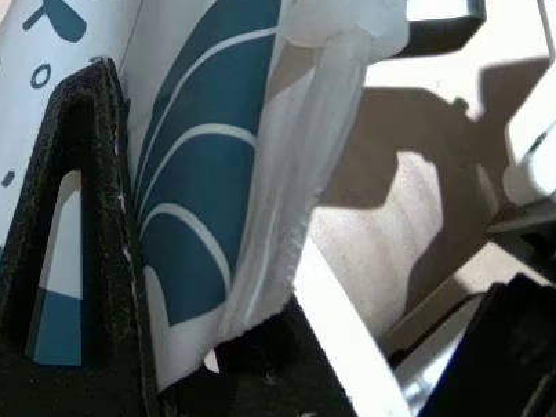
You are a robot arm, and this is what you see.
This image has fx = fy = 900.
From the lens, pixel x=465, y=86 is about 31.4 centimetres away.
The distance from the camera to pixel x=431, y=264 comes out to 29.6 centimetres.
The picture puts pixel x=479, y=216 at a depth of 30.4 centimetres.
